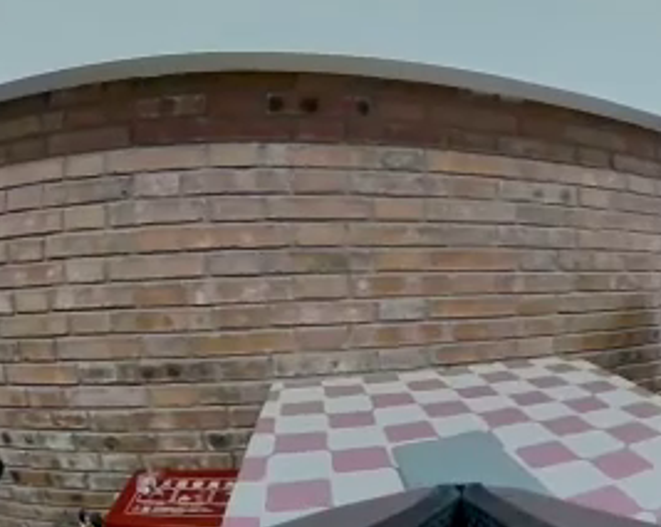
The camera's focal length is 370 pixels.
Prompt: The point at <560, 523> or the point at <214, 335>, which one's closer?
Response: The point at <560, 523>.

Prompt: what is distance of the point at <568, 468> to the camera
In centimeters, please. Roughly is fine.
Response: 39cm.

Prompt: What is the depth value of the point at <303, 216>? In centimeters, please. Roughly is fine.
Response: 85cm.

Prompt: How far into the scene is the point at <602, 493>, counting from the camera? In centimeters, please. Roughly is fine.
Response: 32cm.

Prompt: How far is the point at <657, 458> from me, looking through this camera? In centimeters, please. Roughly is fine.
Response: 35cm.

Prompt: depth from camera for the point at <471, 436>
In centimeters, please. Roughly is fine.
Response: 51cm.

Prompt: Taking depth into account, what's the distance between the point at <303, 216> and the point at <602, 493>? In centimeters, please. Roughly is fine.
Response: 76cm.

